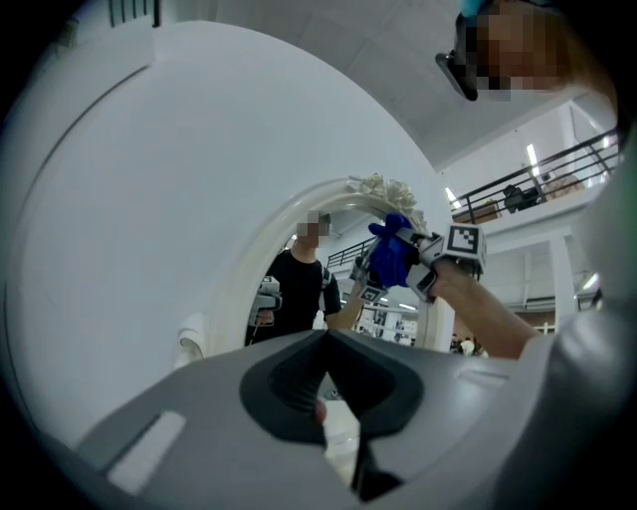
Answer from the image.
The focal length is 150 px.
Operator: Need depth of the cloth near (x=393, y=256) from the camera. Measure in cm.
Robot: 30.7
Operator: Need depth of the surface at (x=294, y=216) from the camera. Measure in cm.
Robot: 22.6
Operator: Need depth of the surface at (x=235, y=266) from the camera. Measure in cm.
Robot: 18.6
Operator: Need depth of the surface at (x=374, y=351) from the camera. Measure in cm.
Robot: 7.0
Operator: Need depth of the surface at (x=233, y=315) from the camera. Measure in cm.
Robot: 17.3
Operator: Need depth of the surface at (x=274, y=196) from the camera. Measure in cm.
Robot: 23.2
